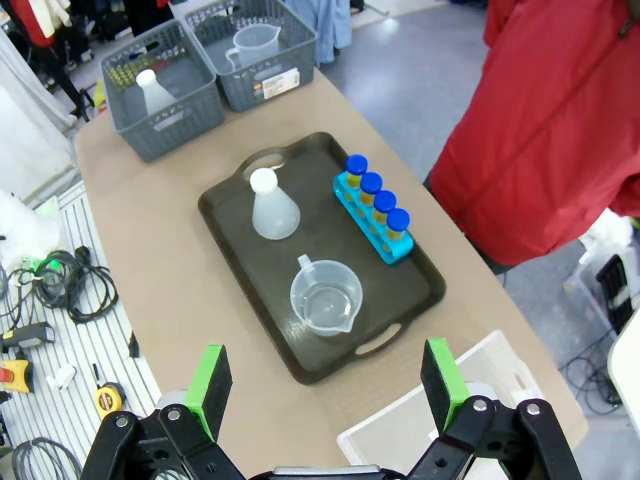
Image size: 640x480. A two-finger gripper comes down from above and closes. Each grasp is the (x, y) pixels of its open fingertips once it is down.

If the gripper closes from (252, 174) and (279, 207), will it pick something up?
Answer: Yes

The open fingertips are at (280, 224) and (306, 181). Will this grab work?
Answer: No

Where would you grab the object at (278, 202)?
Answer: [[251, 203], [287, 190]]

